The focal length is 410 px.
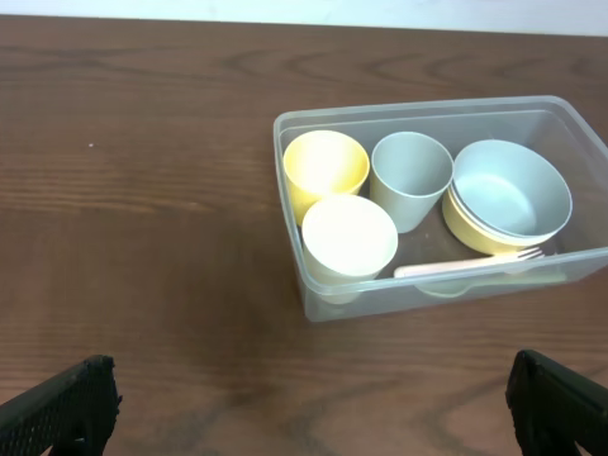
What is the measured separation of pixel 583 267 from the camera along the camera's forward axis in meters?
0.36

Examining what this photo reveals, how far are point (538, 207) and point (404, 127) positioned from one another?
165 millimetres

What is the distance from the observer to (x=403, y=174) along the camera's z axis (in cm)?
42.1

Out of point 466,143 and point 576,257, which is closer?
point 576,257

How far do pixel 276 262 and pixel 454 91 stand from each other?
363 millimetres

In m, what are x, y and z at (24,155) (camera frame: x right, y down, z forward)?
(-0.315, -0.082, 0.460)

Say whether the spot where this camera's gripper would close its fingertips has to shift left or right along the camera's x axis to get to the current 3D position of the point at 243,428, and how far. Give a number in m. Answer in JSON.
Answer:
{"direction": "left", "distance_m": 0.048}

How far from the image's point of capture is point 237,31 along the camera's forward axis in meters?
0.61

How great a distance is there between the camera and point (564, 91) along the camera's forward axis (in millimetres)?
591

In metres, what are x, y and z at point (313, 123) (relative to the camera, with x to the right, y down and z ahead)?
(0.009, -0.099, 0.392)

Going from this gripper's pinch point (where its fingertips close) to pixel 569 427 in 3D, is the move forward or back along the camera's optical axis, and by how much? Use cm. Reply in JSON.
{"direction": "back", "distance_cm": 2.1}

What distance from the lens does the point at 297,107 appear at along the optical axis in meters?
0.53

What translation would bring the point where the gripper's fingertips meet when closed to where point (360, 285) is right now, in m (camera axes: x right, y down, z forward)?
(0.041, 0.008, 0.204)

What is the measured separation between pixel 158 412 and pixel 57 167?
11.53 inches

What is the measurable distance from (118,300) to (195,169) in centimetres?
16.7

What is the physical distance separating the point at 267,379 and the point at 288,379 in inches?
0.68

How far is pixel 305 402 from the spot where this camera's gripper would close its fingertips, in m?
0.27

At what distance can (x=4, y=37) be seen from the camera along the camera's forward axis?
565mm

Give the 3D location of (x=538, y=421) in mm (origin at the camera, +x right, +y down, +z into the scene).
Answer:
(48, 40, 83)

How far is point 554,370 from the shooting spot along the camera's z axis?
0.08 meters

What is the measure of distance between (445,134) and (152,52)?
1.347 ft

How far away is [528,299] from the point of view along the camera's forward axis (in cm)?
40.9

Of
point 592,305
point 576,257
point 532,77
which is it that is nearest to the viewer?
point 576,257

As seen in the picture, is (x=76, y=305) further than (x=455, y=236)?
No

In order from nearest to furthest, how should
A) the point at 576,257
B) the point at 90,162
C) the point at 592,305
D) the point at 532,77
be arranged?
the point at 576,257 → the point at 592,305 → the point at 90,162 → the point at 532,77

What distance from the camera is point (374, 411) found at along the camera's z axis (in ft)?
1.12
